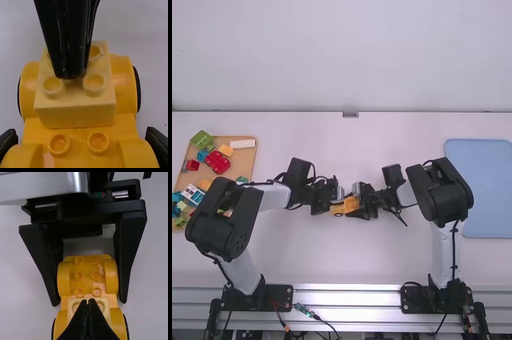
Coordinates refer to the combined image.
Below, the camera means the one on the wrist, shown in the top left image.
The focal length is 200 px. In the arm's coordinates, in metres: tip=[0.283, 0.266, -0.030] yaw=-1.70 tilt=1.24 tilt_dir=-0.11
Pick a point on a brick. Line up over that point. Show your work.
Brick: at (77, 113)
Spot straight below the gripper: (81, 139)
Error right in the image ≈ 0.000 m
Error up in the image ≈ 0.003 m
Image right, in the arm's axes = (cos(yaw), sin(yaw)) = (cos(-1.70), sin(-1.70)) = (-0.129, -0.992)
Image up, in the arm's axes = (-sin(yaw), cos(yaw)) = (0.992, -0.129)
Move = error right × image right + error up × image up = 0.000 × (-0.129, -0.992) + 0.003 × (0.992, -0.129) = (0.003, 0.000) m
New position = tip + move = (0.283, 0.266) + (0.003, 0.000) = (0.286, 0.266) m
Length of the move = √(0.003² + 0.000²) = 0.003 m
Lined up before moving (within 0.02 m)? 0.003 < 0.02, so yes
